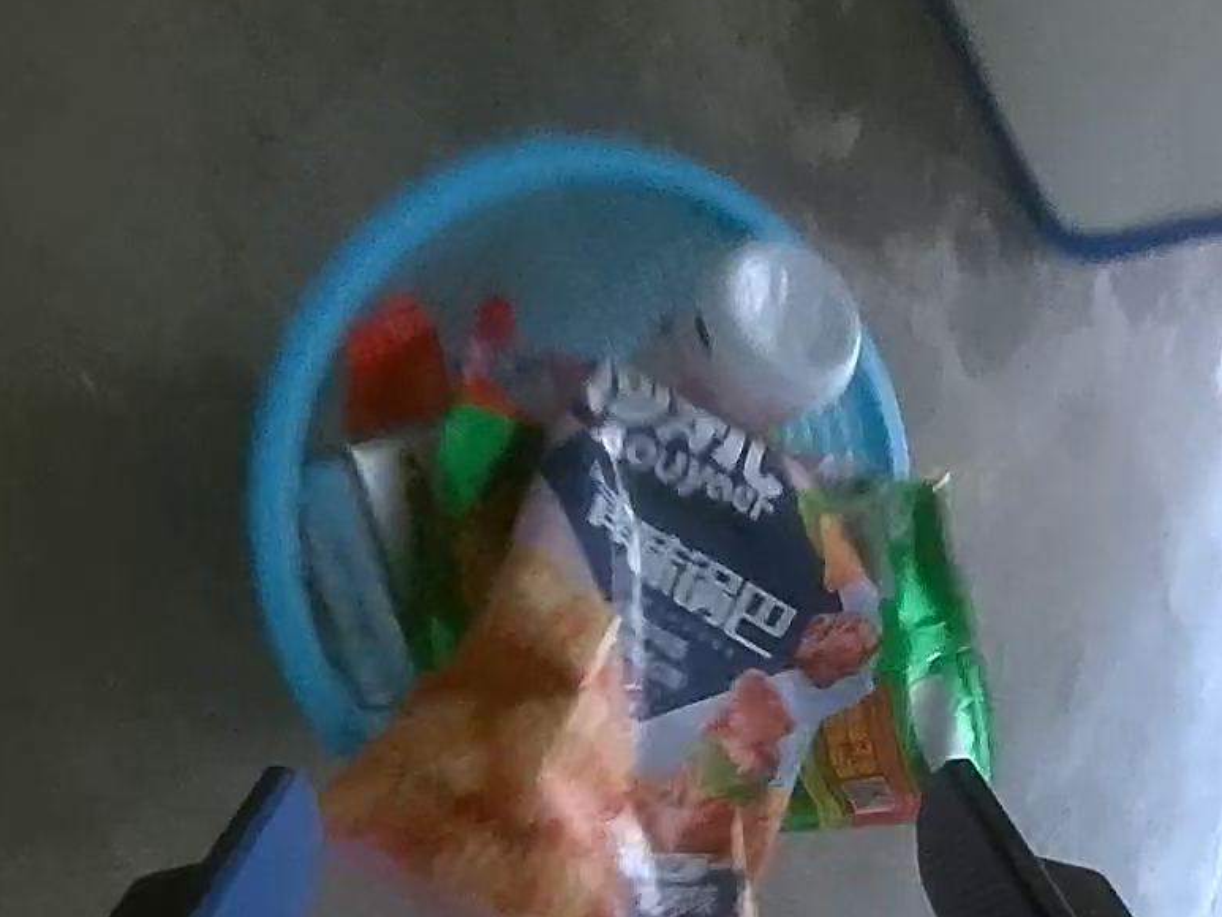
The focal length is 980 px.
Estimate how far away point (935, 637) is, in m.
0.330
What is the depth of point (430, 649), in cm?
27.3
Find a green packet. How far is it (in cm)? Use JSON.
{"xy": [867, 772], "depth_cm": 31.8}
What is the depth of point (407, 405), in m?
0.295
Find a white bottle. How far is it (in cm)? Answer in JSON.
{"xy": [761, 351], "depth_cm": 31.2}
